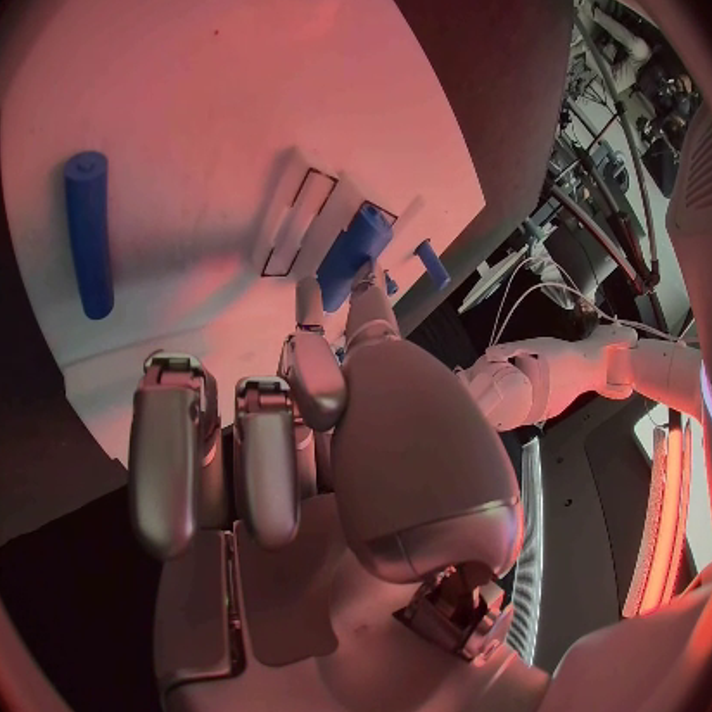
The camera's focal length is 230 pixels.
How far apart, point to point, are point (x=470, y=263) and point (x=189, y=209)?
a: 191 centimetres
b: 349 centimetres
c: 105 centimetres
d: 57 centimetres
d
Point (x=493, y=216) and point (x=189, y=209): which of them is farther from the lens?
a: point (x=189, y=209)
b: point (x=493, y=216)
b
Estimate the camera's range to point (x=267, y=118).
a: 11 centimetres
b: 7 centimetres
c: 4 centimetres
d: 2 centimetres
b
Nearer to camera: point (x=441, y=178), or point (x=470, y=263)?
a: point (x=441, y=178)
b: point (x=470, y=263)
a
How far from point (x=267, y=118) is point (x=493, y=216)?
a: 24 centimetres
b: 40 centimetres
b
